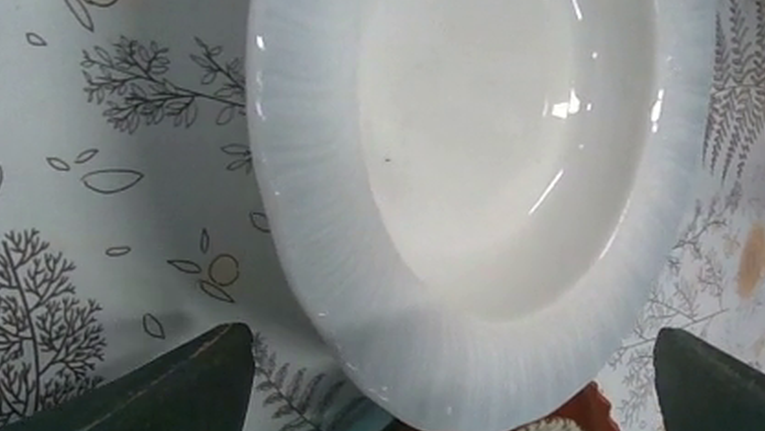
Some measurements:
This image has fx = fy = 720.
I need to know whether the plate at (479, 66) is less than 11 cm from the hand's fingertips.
Yep

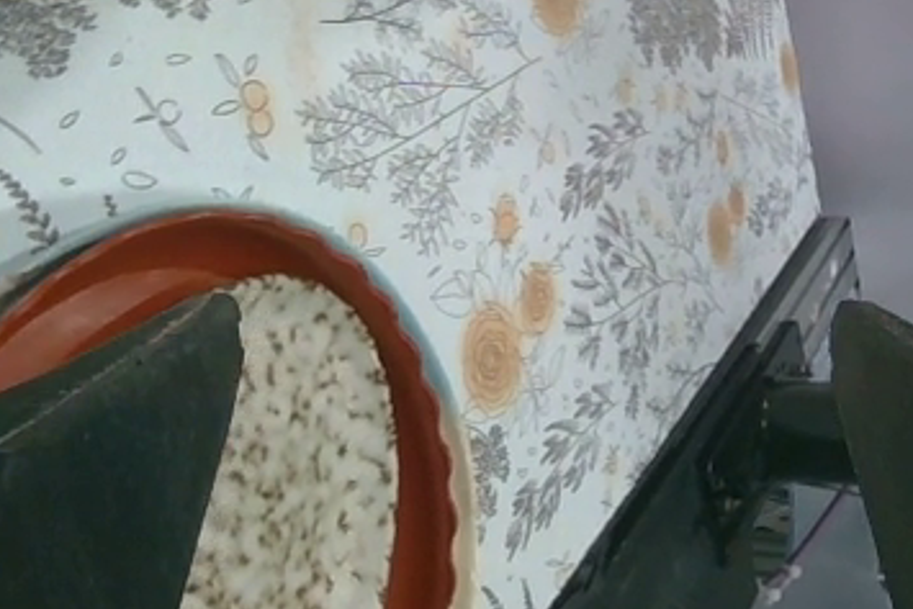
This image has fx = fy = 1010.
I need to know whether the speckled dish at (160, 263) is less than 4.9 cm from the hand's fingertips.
Nope

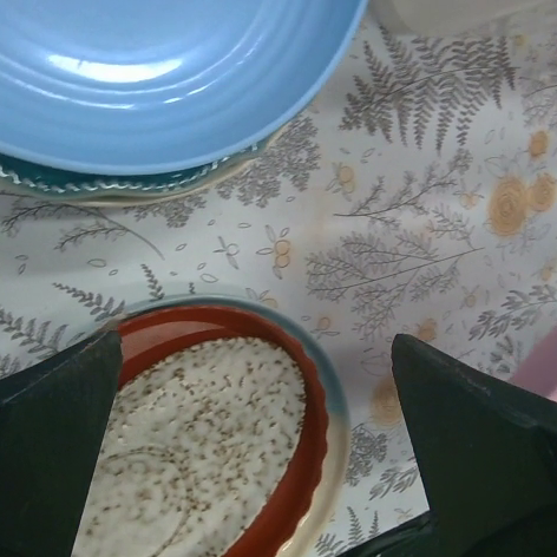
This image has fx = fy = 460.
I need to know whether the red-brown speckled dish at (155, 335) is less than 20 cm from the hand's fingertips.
Yep

